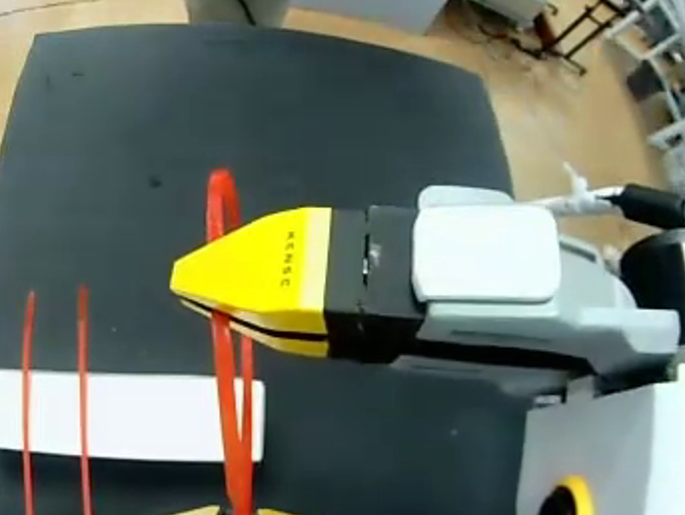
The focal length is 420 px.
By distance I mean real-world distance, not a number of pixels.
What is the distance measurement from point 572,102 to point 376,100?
2.173 metres

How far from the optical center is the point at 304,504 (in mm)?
388

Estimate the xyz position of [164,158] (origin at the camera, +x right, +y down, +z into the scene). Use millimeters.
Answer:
(-190, -116, 434)

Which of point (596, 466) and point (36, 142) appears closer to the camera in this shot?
point (596, 466)

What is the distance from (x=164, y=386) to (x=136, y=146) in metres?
0.286

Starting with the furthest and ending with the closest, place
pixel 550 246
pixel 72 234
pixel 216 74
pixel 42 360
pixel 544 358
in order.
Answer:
pixel 216 74 > pixel 72 234 > pixel 42 360 > pixel 544 358 > pixel 550 246

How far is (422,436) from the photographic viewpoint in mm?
453

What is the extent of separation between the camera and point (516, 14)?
79.53 inches

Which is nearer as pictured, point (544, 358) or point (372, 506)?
point (544, 358)

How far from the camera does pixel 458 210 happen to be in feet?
0.293

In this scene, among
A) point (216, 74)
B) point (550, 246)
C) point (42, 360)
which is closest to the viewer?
point (550, 246)

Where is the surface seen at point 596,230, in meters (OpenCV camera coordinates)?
(1.281, -0.187, 1.850)

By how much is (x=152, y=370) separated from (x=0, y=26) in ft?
5.844

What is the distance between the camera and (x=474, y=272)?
8.2 cm

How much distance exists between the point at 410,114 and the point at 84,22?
1.454m

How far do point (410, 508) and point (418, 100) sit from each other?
0.533 meters

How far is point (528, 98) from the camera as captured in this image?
6.337 ft

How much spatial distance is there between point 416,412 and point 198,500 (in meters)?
0.258

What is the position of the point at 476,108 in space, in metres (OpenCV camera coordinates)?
(0.219, -0.238, 0.623)

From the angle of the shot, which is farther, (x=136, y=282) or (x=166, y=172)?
(x=166, y=172)

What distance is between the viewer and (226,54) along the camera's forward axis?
19.64 inches

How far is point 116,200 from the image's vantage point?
15.87 inches

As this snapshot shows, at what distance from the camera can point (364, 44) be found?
581 millimetres
